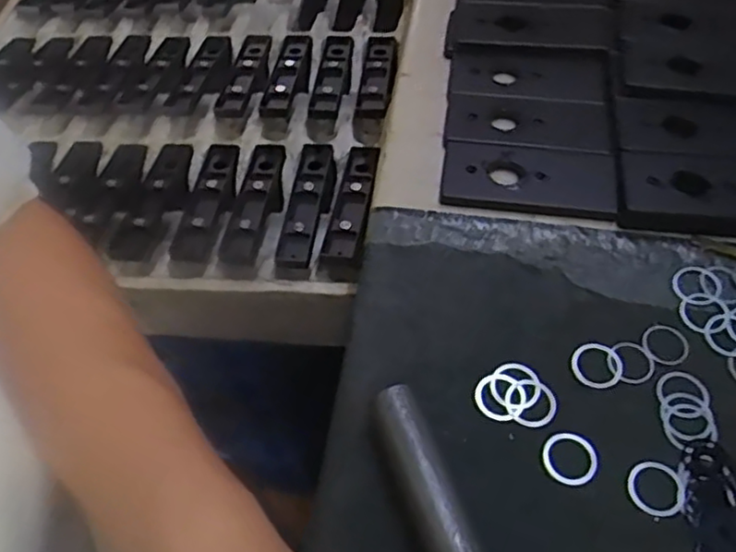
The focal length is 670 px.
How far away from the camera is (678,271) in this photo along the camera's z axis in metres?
0.383

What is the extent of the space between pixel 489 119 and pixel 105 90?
1.517ft

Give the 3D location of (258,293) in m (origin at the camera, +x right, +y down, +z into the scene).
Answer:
(-0.091, 0.014, 0.550)

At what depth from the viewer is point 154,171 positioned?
65.3cm

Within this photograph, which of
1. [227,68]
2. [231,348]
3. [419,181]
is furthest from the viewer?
[227,68]

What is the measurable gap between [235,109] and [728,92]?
434 mm

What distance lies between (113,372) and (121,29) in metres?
0.643

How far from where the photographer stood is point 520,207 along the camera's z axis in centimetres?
40.9

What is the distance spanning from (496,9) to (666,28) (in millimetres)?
121

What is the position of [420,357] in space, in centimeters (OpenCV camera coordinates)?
(2.8, 4.4, 35.7)

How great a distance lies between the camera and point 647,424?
1.090 ft

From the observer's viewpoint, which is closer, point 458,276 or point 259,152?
point 458,276

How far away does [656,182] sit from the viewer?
0.394 meters

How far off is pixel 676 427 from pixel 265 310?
0.346m

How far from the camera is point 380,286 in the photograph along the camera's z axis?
385mm

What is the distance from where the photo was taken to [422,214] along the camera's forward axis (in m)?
0.410

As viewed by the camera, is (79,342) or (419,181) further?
(419,181)

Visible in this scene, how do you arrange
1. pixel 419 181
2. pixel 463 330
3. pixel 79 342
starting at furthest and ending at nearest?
1. pixel 419 181
2. pixel 463 330
3. pixel 79 342

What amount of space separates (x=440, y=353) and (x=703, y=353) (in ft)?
0.454

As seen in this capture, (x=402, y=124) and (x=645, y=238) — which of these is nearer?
(x=645, y=238)

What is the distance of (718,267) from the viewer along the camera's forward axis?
1.259 feet

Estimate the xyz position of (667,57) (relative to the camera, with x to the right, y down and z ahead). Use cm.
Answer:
(20.2, -14.7, 45.0)

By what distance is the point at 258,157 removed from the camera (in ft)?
2.134
